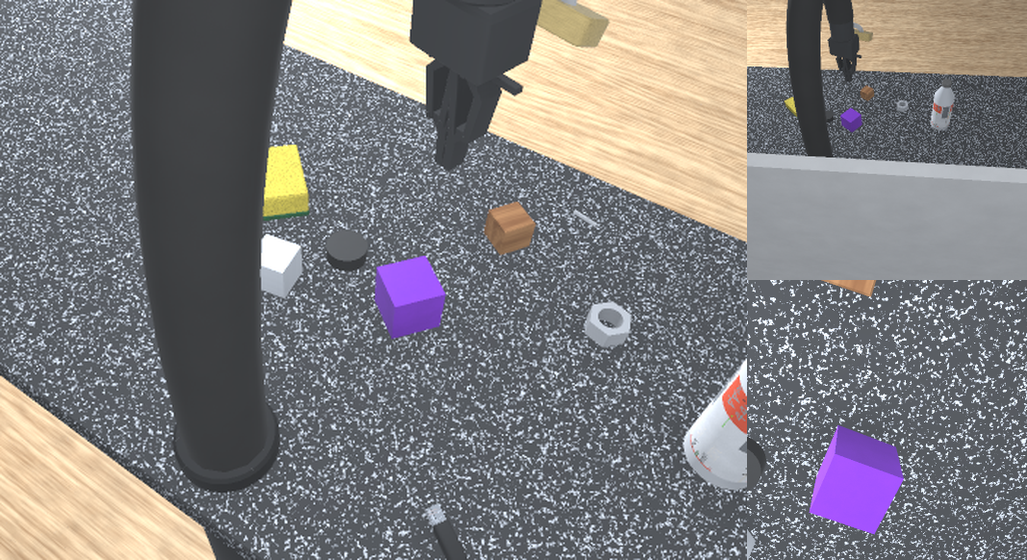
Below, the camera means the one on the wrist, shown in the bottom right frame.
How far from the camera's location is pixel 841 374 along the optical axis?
263 mm

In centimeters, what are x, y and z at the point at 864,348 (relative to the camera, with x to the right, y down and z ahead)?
(-1.8, -5.3, 25.8)

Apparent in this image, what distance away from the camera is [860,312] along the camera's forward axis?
0.249 m

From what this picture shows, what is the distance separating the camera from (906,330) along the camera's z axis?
0.256 metres

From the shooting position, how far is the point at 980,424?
289 millimetres

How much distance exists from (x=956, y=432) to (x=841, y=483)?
0.349ft

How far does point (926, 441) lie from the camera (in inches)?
11.42

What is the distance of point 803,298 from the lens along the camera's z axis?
242mm

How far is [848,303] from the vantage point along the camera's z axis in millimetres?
246

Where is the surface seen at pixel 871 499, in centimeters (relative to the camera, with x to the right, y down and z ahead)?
(-1.1, 5.6, 24.6)

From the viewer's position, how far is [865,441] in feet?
0.888

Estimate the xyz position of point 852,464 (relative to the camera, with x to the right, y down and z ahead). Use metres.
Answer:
(-0.024, 0.030, 0.235)

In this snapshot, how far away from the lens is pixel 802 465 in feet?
0.947
